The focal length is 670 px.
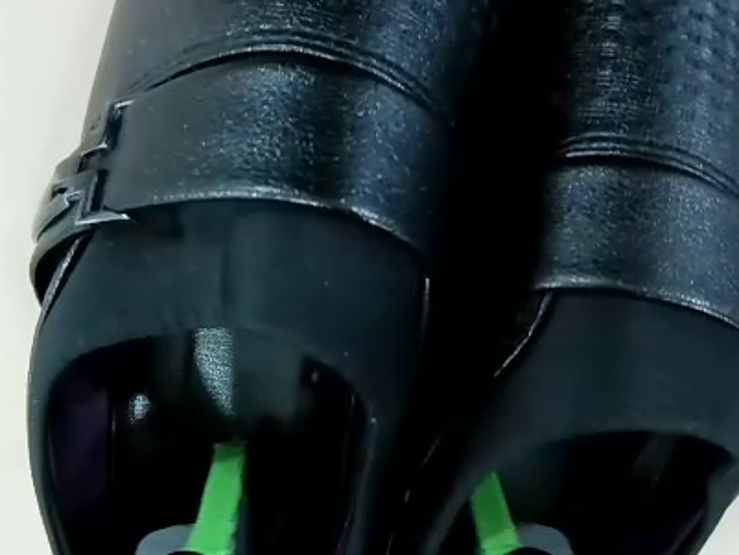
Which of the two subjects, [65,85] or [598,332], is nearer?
[598,332]

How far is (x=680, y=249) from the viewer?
0.098m

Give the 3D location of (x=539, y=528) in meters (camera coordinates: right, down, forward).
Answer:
(0.030, 0.043, 0.109)

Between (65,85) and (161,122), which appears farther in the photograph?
(65,85)

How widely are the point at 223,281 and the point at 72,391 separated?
3.6 centimetres

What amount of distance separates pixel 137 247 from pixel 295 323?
1.06 inches

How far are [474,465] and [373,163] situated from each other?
0.047m

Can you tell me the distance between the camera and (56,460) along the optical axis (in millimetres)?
103

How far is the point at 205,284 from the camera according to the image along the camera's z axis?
9.0cm

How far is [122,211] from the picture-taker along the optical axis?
9.5cm

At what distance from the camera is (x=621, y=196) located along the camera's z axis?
0.333ft

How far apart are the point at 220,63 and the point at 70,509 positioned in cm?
8.2

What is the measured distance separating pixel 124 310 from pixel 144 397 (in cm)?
2.9

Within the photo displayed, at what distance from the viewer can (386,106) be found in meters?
0.098

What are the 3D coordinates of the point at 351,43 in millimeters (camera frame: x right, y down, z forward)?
(-3, -36, 99)

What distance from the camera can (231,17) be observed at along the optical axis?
0.101 meters

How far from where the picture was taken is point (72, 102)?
166 millimetres

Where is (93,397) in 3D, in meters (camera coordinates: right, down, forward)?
(-0.047, 0.020, 0.106)

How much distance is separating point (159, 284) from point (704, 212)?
86 mm

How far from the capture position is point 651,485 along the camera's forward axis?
0.113m
